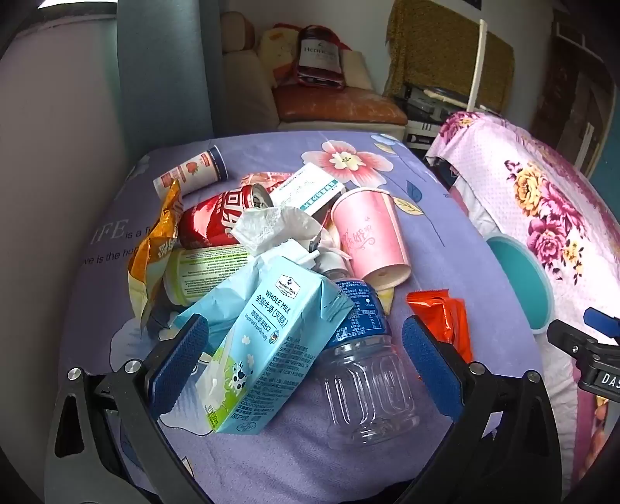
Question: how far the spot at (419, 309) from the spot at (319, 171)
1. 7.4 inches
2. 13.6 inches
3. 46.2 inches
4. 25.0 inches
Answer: 1.

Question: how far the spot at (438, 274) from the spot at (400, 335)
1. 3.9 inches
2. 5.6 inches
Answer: 1.

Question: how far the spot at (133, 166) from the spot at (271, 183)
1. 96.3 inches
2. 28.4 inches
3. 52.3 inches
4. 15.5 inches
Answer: 4.

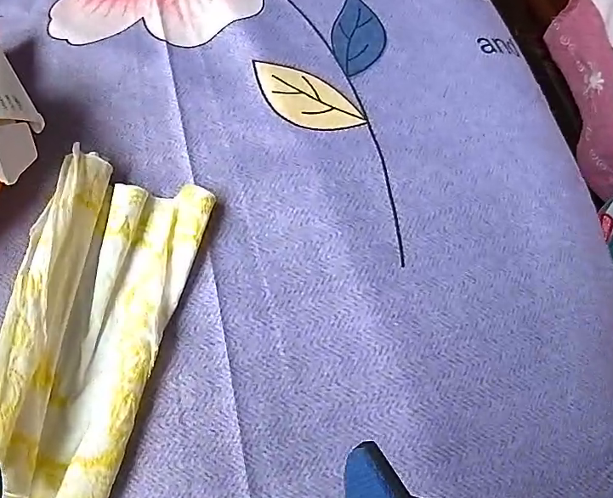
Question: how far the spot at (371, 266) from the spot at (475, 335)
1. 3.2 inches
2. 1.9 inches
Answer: 2.

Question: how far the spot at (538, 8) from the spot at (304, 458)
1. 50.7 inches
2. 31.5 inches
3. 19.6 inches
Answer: 2.

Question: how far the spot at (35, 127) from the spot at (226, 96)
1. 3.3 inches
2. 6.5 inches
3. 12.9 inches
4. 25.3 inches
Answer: 1.

